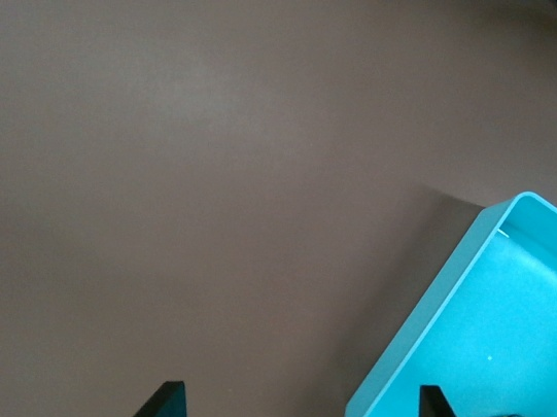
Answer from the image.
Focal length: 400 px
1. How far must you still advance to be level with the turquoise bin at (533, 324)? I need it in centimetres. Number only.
30.8
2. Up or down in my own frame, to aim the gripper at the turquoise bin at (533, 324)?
down
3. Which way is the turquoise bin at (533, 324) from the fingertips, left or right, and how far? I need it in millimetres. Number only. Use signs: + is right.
259
